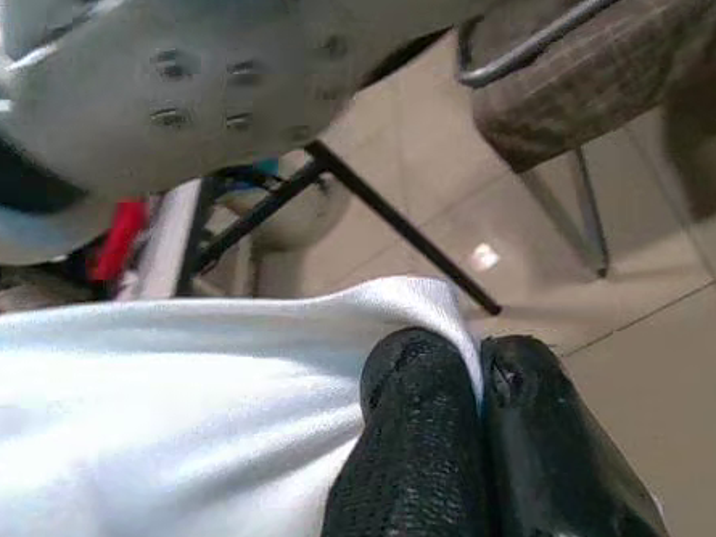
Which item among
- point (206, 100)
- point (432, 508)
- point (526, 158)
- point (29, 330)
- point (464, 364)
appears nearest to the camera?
point (432, 508)

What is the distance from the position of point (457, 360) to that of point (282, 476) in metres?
0.034

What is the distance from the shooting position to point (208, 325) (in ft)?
0.331

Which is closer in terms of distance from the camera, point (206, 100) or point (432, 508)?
point (432, 508)

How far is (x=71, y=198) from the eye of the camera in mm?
168

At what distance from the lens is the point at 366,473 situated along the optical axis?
2.46 inches

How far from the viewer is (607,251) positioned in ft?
3.712

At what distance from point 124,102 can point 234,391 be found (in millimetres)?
70

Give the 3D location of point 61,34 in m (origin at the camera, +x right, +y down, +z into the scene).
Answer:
(-0.055, -0.043, 0.128)

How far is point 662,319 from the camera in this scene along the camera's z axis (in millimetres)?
981

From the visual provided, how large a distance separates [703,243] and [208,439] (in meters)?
1.082

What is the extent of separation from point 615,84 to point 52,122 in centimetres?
85.3

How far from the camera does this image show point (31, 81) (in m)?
0.135

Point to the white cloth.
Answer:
(102,450)

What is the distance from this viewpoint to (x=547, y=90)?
0.874m

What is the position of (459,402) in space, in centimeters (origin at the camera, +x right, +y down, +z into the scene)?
(1.2, 1.5, 7.2)

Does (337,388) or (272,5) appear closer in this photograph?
(337,388)

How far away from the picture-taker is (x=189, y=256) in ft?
1.817
